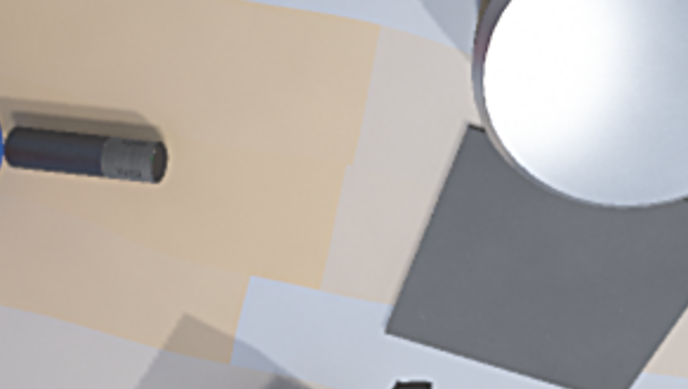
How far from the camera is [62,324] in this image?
0.341 meters

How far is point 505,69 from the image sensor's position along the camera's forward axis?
7.76 inches

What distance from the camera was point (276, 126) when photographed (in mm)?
264

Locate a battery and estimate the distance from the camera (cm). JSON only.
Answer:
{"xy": [86, 154], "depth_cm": 26.9}

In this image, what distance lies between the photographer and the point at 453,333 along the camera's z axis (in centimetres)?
29.9

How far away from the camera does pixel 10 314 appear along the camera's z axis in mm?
343

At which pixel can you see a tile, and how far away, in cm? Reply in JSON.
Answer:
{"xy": [554, 277], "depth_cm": 27.4}

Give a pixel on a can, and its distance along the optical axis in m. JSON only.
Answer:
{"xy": [634, 45], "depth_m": 0.186}

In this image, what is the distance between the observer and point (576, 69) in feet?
0.633
